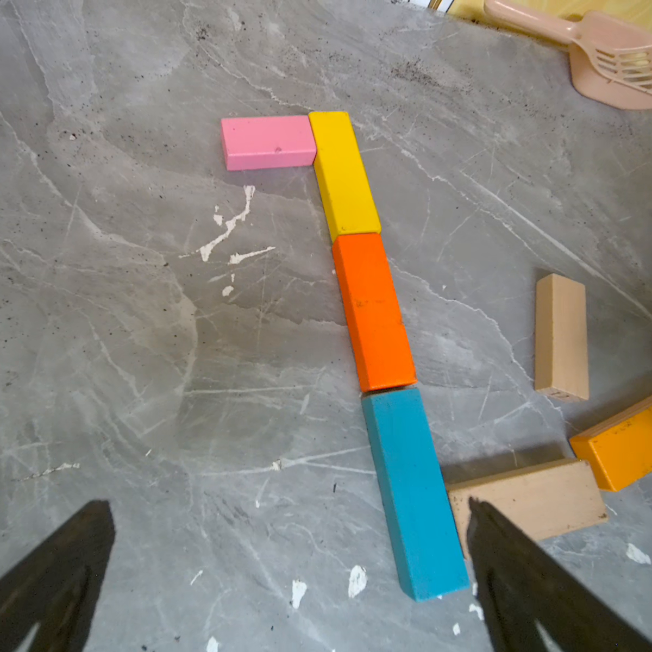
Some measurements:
Centering the claw on the pink bar seen at (x=263, y=143) means moving it 1 centimeter left and 7 centimeters up.
Looking down the gripper's axis, the fingertips are behind the pink bar seen at (x=263, y=143) by 20 centimeters.
